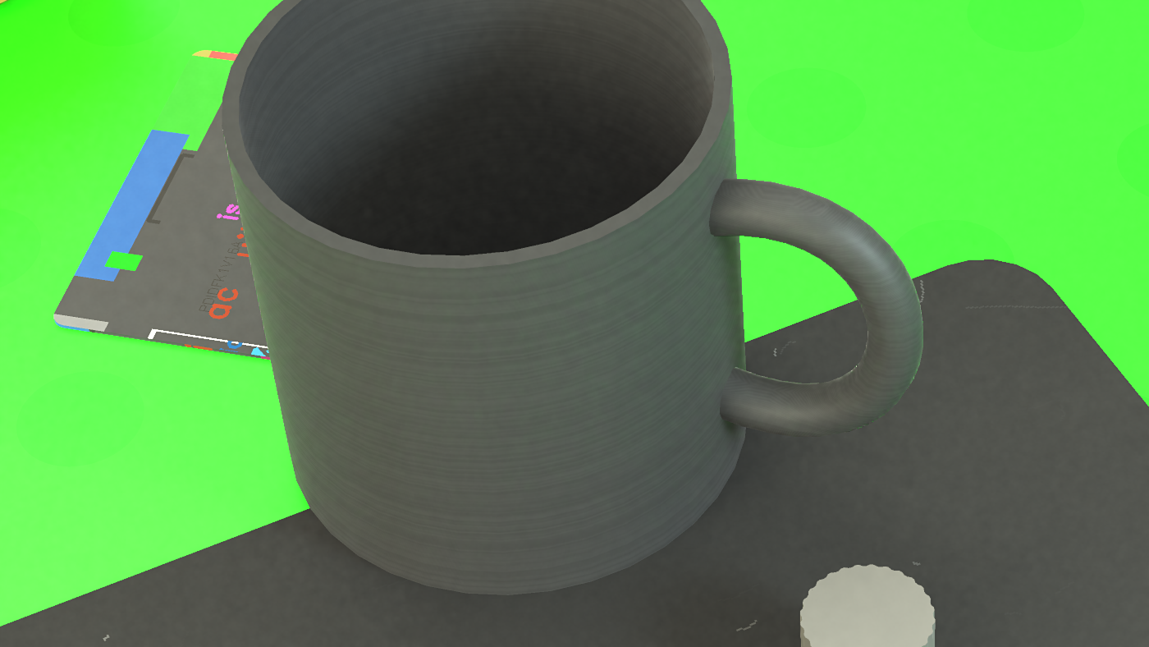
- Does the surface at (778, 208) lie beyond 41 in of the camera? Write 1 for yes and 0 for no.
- 0
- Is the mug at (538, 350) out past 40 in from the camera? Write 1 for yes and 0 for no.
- 0
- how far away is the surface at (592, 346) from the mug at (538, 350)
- 0.4 in
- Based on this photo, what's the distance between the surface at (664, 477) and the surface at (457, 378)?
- 2.1 in
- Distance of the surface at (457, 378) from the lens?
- 20.9 in
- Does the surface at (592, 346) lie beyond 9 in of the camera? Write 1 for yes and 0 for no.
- 1
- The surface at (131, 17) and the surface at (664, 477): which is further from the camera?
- The surface at (131, 17)
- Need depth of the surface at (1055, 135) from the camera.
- 25.5 in
